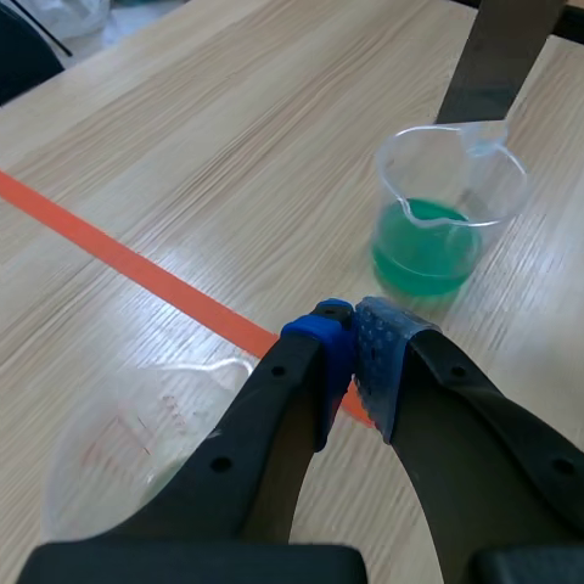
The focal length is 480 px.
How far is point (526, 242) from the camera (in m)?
0.378
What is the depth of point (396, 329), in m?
0.106
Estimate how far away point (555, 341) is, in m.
0.329
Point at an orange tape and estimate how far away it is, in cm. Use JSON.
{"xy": [230, 325], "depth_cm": 32.4}
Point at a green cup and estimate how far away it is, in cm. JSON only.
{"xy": [451, 185], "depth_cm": 34.6}
